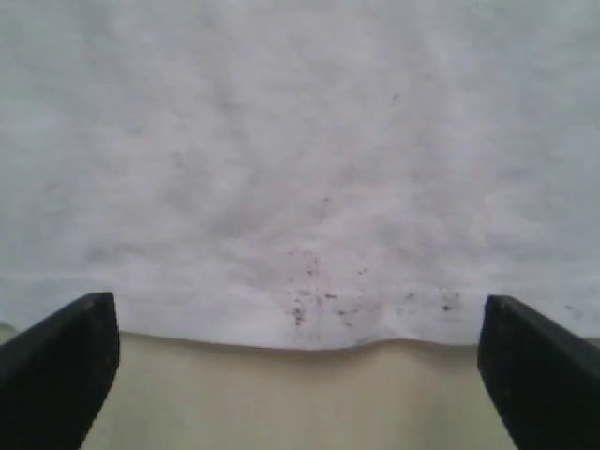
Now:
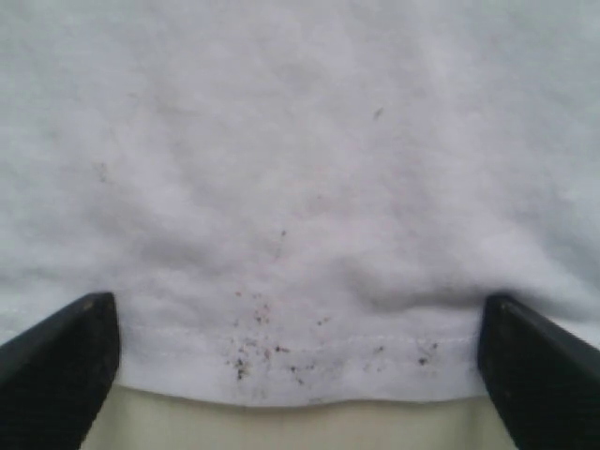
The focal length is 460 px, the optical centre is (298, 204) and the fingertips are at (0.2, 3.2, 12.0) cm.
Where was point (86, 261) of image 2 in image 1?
[166, 235]
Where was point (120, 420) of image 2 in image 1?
[196, 373]
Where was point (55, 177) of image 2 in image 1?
[139, 166]
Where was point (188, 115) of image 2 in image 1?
[243, 109]
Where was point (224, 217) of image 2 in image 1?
[276, 190]
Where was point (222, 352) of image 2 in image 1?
[281, 303]
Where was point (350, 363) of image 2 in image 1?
[386, 307]
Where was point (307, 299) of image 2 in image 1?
[349, 252]
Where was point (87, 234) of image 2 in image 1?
[166, 213]
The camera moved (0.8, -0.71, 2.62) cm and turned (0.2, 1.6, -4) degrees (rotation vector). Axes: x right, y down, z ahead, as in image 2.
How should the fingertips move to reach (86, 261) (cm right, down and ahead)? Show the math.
Same point in image 1: (166, 235)
Lens distortion: small
With the camera's turn undone = (166, 235) rotated by (-0.2, -1.6, 4) degrees = (150, 227)
Shift in x = 150 − 86 = 64 px
Pixels from centre = 150 − 298 = -148 px
Depth = (focal length × move right − pixels from centre × move ahead) ÷ shift = (460 × 0.8 − (-148) × 2.62) ÷ 64 = (368 − (-387.76)) ÷ 64 = 755.76 ÷ 64 = 11.8 cm
Right of the camera = (x − centre x) × depth ÷ focal length = (86 − 298) × 11.8 ÷ 460 = -5.4 cm
Down from the camera = (y − centre y) × depth ÷ focal length = (261 − 204) × 11.8 ÷ 460 = 1.5 cm
Offset = (right, down, depth) − fingertips = (-5.4, 1.5, 11.8) − (0.2, 3.2, 12.0) = (-5.6, -1.7, -0.2) cm
Between the fingers? no
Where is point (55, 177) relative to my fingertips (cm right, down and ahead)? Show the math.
Same point in image 1: (139, 166)
Lens distortion: small
With the camera's turn undone = (139, 166) rotated by (-0.2, -1.6, 4) degrees = (128, 156)
Shift in x = 128 − 55 = 73 px
Pixels from centre = 128 − 298 = -170 px
Depth = (focal length × move right − pixels from centre × move ahead) ÷ shift = (460 × 0.8 − (-170) × 2.62) ÷ 73 = (368 − (-445.4)) ÷ 73 = 813.4 ÷ 73 = 11.1 cm
Right of the camera = (x − centre x) × depth ÷ focal length = (55 − 298) × 11.1 ÷ 460 = -5.9 cm
Down from the camera = (y − centre y) × depth ÷ focal length = (177 − 204) × 11.1 ÷ 460 = -0.7 cm
Offset = (right, down, depth) − fingertips = (-5.9, -0.7, 11.1) − (0.2, 3.2, 12.0) = (-6.1, -3.9, -0.9) cm
Between the fingers? no
